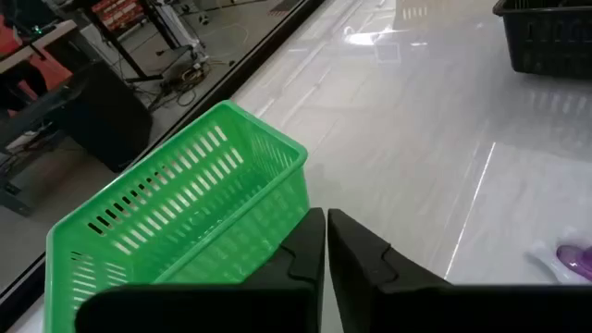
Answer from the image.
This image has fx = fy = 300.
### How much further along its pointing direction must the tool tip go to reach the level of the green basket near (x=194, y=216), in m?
around 0.12 metres

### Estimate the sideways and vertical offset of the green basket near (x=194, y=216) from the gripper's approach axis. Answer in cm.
left 9 centimetres and down 6 centimetres

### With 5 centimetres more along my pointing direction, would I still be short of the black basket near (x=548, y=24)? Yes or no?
yes

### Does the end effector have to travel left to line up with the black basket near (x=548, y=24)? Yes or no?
no

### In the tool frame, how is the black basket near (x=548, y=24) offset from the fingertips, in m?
right 0.14 metres, up 0.08 metres and forward 0.10 metres

